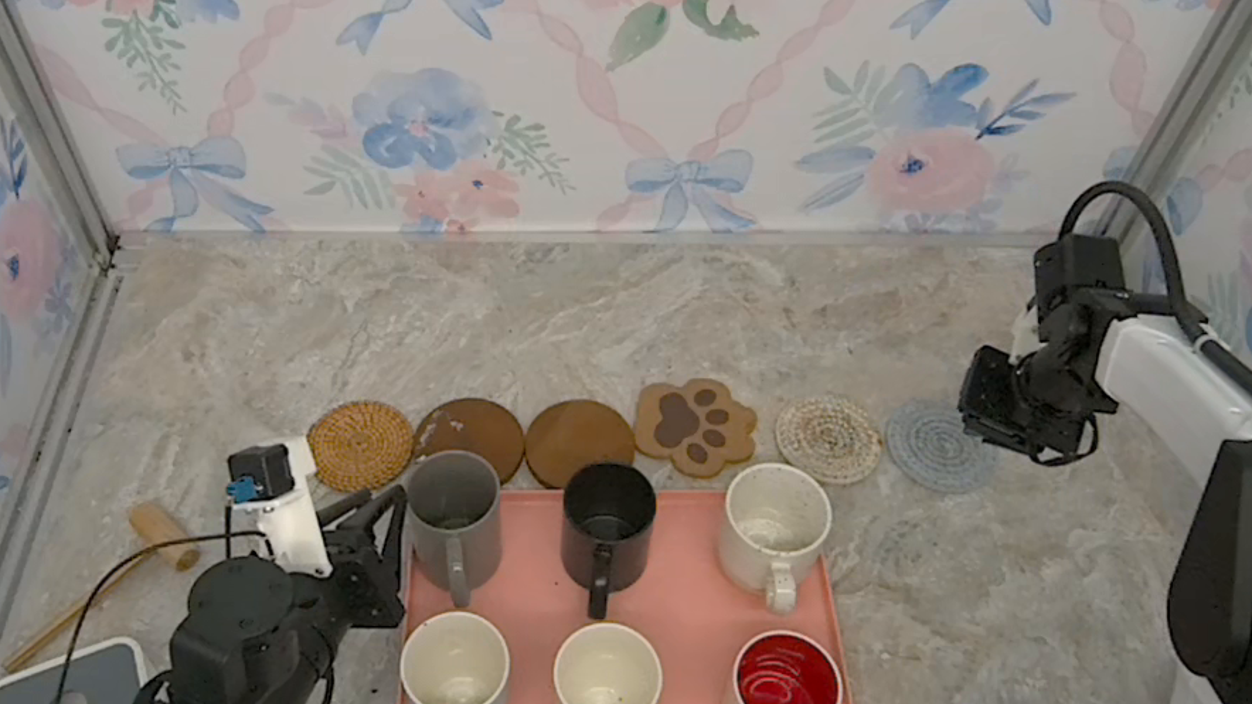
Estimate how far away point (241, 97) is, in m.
1.12
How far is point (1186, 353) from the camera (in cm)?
66.0
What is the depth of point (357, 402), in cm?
108.5
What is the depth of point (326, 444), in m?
1.05
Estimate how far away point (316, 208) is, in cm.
122.6
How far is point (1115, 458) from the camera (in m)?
1.05
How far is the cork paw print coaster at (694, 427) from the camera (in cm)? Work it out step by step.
True span: about 12.0 cm
Opposite edges: (635, 427), (754, 427)
Span in pixels = 754 - 635 = 119 px
Focal length: about 1060 px
Distance from the camera = focal length * true span / span in pixels = 1060 * 12.0 / 119 = 106.9 cm
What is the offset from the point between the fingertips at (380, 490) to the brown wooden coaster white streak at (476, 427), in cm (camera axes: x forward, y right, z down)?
27.8, 5.3, -2.7
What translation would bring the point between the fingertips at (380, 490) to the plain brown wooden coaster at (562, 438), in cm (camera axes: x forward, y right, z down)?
26.9, 13.9, -1.6
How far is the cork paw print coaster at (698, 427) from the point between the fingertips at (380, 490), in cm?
39.5
